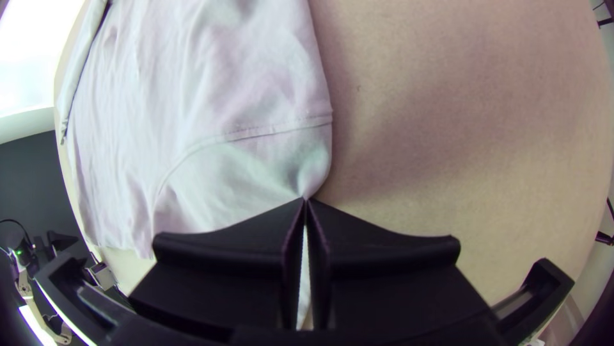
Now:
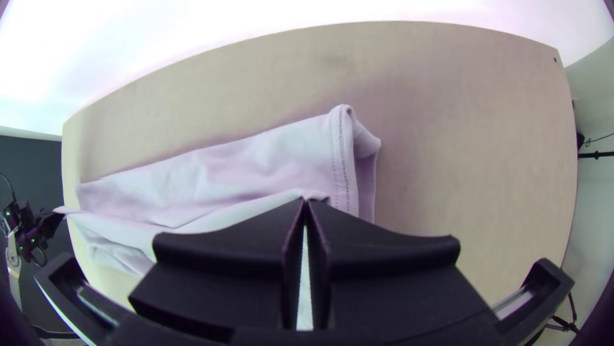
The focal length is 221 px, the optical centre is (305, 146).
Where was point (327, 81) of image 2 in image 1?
out of view
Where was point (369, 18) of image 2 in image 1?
out of view
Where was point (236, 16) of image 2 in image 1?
out of view
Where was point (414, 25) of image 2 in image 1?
out of view
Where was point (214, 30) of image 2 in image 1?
out of view
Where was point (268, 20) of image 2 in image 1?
out of view
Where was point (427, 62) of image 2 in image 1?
out of view
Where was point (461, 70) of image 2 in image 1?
out of view
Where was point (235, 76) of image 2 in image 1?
out of view
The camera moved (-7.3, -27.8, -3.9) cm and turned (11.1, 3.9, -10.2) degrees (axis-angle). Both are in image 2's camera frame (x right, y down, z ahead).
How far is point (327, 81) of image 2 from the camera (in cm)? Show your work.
Same point in image 1: out of view, so can't triangulate
Depth by eye: about 17.6 cm
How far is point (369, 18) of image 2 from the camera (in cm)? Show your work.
Same point in image 1: out of view, so can't triangulate
Depth by eye: about 17.4 cm
